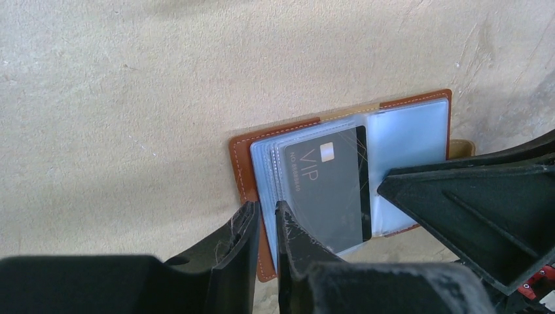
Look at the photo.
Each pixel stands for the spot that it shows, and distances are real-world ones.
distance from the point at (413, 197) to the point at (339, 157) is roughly 4.9 cm
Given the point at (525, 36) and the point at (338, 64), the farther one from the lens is the point at (525, 36).
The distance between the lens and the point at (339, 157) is 17.7 cm.
